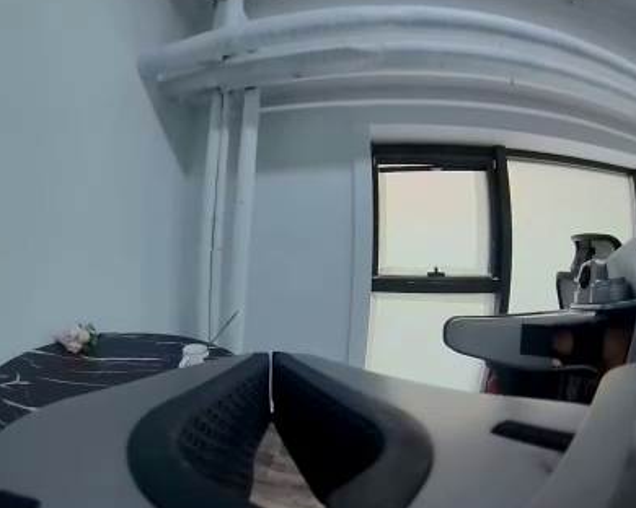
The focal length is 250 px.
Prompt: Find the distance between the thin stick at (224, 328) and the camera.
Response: 121.9 cm.

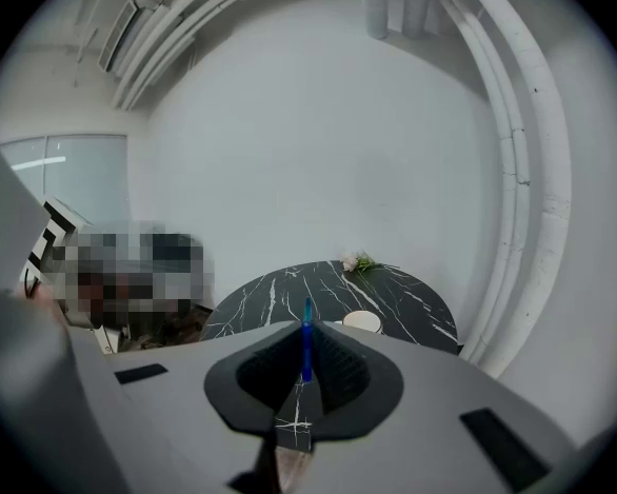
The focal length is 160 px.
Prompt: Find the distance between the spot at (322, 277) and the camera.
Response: 74.0 cm.

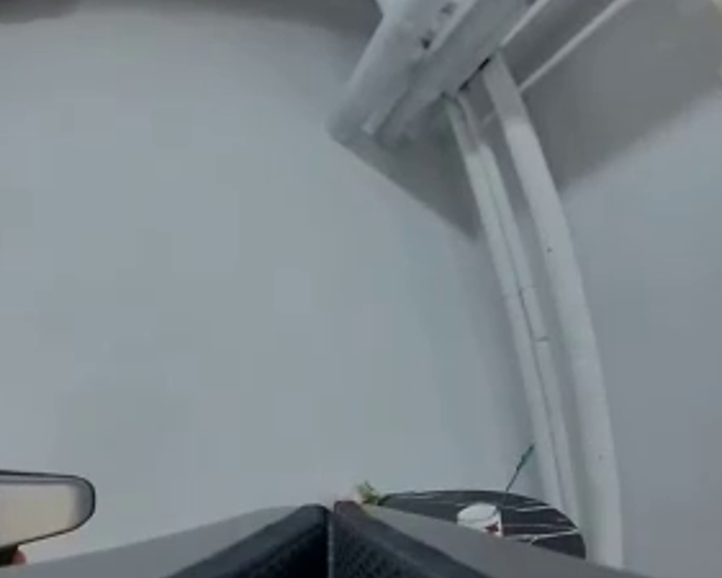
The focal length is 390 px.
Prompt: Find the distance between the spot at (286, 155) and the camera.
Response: 140.3 cm.

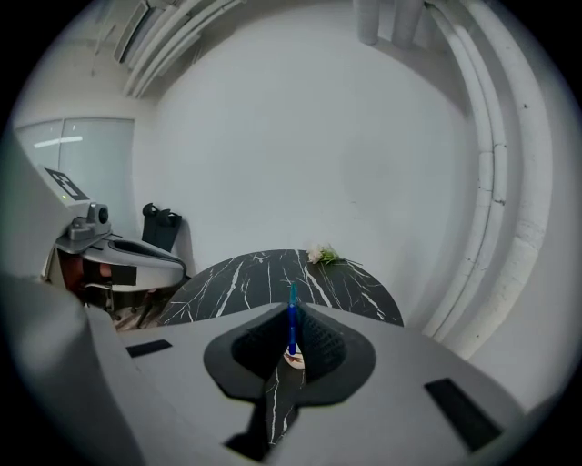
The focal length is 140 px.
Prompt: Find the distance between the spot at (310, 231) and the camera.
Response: 80.2 cm.

